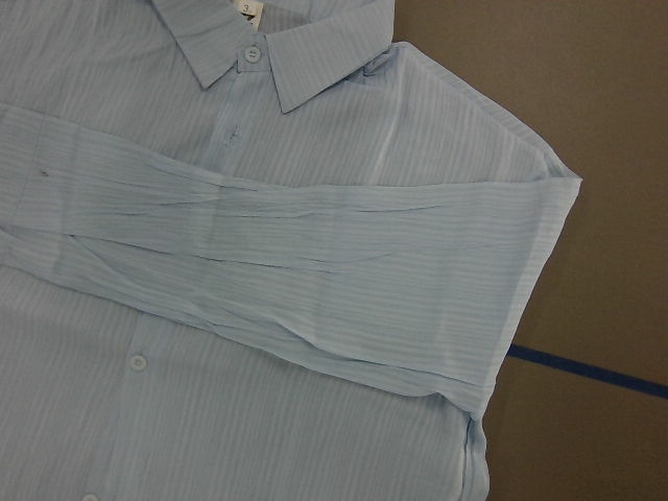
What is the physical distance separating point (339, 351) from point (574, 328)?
0.185 meters

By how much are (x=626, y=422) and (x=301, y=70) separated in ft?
1.230

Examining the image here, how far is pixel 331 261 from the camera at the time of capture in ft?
1.226

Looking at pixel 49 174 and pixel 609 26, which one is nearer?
pixel 49 174

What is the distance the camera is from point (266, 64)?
1.259ft

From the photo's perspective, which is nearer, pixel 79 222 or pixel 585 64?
pixel 79 222

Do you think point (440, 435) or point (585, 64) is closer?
point (440, 435)

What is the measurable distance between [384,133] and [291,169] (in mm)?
79

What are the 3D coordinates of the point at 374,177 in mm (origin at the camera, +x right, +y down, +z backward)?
(31, -56, -380)

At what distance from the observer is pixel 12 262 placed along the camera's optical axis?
1.199 feet

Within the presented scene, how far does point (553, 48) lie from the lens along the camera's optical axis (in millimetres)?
394

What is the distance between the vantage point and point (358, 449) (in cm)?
36.4

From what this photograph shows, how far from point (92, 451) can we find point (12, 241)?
0.170 meters

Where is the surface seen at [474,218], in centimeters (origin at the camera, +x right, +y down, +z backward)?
(10.9, -2.4, -37.8)

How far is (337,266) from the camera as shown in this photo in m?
0.373

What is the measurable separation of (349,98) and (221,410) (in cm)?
26.1

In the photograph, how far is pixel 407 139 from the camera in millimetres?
385

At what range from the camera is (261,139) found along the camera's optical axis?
38.1cm

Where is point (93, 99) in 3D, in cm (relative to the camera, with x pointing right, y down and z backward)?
(-19.1, -11.8, -38.0)

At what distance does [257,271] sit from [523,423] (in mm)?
236

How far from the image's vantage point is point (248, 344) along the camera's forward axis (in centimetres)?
36.4
